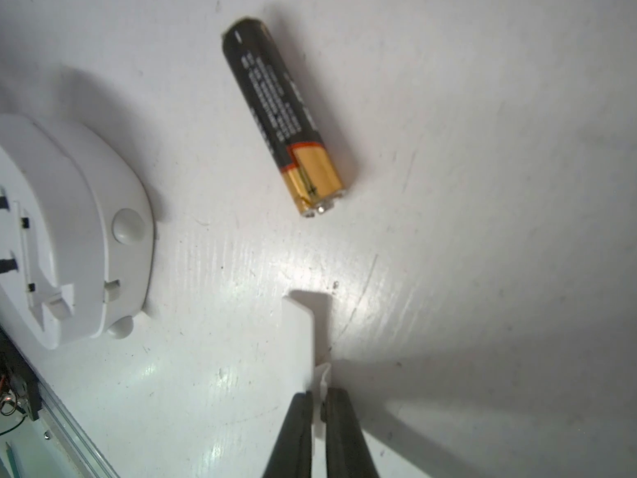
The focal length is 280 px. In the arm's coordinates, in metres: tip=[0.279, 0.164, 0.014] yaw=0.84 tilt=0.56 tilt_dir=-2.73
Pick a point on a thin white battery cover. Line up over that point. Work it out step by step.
Thin white battery cover: pixel (308, 326)
Spot straight below the gripper: (305, 395)
Gap right in the image ≈ 0.000 m
Gap up in the image ≈ 0.024 m
Image right, in the arm's axes = (cos(yaw), sin(yaw)) = (cos(0.84), sin(0.84)) = (0.667, 0.745)
Image up, in the arm's axes = (-sin(yaw), cos(yaw)) = (-0.745, 0.667)
Move = gap right · image right + gap up · image up = 0.000 · (0.667, 0.745) + 0.024 · (-0.745, 0.667) = (-0.018, 0.016) m
New position = tip + move = (0.279, 0.164) + (-0.018, 0.016) = (0.261, 0.180) m
Length of the move = √((-0.018)² + 0.016²) = 0.024 m
Lined up already (within 0.02 m)? 0.024 ≥ 0.02, so no
